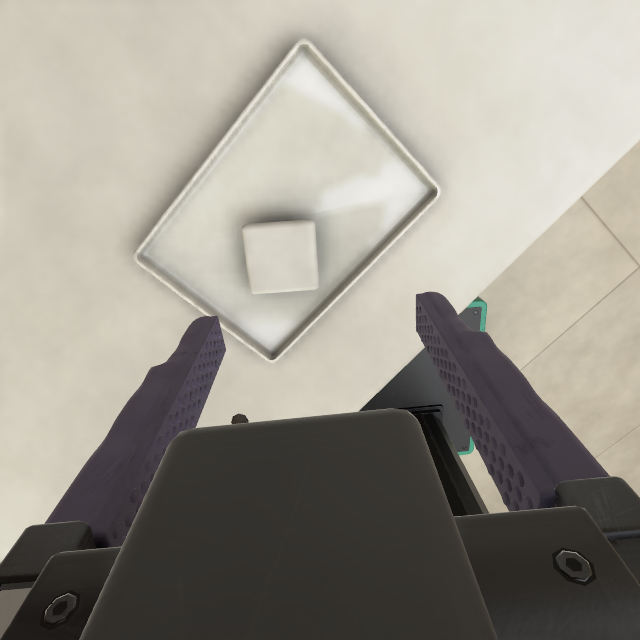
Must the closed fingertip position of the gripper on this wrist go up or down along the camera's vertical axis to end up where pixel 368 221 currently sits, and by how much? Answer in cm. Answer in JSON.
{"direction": "up", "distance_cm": 7.2}

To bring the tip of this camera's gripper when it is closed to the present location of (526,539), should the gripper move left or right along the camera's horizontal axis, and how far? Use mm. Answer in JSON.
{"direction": "right", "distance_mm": 29}

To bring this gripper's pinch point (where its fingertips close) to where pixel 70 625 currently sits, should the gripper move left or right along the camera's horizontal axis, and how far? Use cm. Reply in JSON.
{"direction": "left", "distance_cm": 3.1}

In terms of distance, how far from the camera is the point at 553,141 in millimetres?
277

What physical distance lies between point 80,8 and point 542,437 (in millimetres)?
316

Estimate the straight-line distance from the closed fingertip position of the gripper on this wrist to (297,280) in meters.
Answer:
0.12

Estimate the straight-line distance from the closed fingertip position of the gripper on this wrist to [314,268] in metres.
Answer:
0.12

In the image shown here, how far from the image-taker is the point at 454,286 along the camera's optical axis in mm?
316

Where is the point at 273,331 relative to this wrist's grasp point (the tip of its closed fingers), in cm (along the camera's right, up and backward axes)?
(-3.6, -0.8, -14.9)

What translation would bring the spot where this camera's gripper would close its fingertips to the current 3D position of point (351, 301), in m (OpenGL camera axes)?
(0.025, 0.016, -0.147)

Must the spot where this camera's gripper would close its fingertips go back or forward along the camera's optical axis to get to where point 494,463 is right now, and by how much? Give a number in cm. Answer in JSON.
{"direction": "back", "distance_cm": 7.4}

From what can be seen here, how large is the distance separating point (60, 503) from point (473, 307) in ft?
2.96

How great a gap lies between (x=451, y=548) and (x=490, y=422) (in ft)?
0.23

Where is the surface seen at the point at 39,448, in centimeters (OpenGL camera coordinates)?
(-24.7, -11.3, -35.5)

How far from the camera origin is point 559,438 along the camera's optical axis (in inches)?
3.31

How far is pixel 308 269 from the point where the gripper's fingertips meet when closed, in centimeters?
11.8

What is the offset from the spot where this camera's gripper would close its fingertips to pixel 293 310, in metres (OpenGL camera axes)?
(-0.020, 0.008, -0.143)

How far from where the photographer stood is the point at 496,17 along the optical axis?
247 mm

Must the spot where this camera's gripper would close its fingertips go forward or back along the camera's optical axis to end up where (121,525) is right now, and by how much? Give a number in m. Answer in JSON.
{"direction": "back", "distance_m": 0.088}

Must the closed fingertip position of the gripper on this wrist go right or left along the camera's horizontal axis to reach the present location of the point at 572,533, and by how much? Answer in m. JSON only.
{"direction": "right", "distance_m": 0.035}
